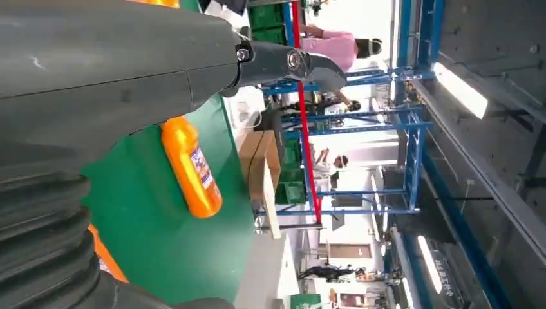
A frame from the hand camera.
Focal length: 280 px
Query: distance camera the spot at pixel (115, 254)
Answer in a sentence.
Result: The depth of the spot at pixel (115, 254) is 45.2 cm.
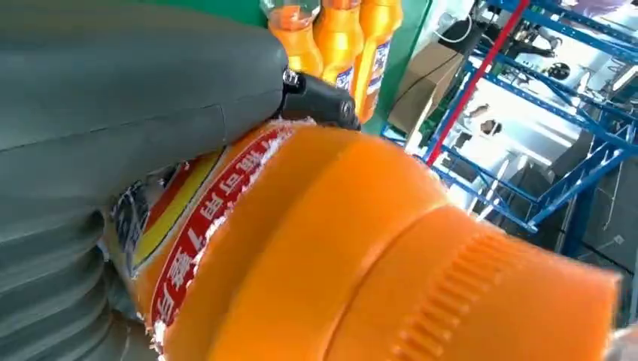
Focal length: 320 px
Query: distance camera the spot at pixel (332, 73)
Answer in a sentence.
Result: The depth of the spot at pixel (332, 73) is 47.3 cm.
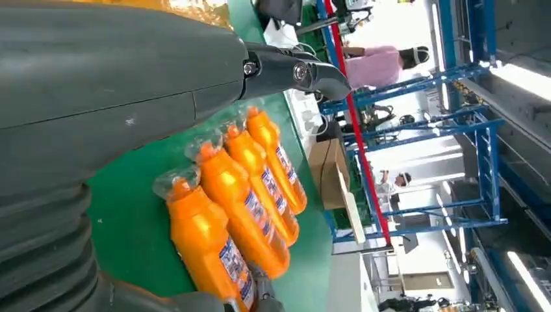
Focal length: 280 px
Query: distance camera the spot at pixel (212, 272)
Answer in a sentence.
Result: The depth of the spot at pixel (212, 272) is 34.4 cm.
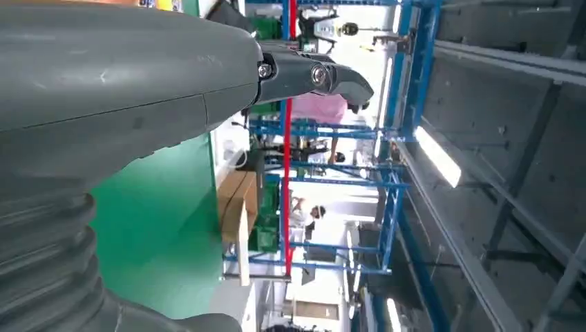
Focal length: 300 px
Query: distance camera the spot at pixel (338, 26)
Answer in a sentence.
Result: The depth of the spot at pixel (338, 26) is 334.8 cm.
